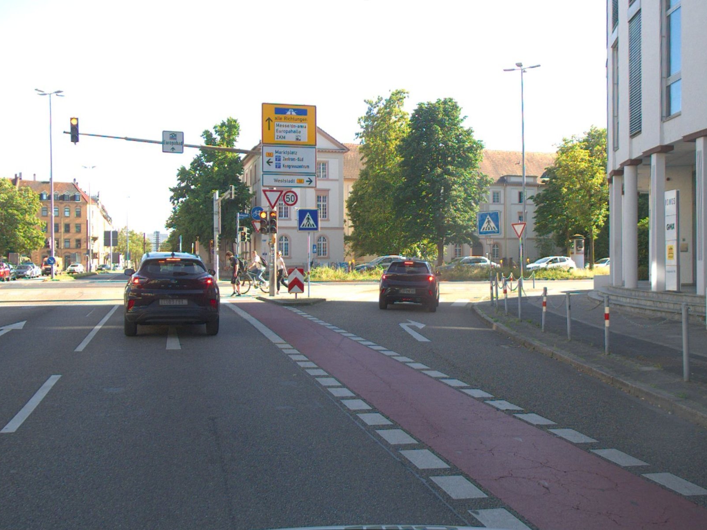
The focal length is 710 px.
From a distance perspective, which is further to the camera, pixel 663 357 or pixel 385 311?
pixel 385 311

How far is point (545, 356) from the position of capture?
12.0 m

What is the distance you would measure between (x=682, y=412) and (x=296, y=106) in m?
21.7

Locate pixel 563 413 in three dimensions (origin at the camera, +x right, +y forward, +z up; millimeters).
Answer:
(2189, 7416, -1474)

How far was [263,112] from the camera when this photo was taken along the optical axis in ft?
88.3

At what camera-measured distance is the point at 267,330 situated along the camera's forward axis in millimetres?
14833

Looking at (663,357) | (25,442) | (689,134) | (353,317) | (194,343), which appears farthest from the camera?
(353,317)

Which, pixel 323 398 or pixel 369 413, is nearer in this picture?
pixel 369 413

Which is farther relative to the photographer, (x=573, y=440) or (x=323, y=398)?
(x=323, y=398)

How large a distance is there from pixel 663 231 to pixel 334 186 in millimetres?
58402

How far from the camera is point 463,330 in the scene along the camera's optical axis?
16.3 m

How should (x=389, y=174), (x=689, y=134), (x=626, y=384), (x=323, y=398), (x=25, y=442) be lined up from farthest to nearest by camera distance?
(x=389, y=174)
(x=689, y=134)
(x=626, y=384)
(x=323, y=398)
(x=25, y=442)

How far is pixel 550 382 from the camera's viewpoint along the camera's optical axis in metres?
9.32

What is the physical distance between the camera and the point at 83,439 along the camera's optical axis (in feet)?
19.9

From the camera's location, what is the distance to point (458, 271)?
4791cm

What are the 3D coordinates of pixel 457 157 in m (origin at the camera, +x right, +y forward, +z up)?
(10.31, 70.60, 10.14)

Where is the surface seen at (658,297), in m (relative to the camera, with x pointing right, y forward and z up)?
(7.91, 18.38, -0.79)

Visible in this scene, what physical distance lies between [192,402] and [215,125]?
226ft

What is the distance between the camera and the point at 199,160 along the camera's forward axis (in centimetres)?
7506

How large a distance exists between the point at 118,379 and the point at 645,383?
6551 mm

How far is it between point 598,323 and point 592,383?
7274 millimetres

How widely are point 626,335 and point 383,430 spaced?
858cm

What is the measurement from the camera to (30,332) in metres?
13.9
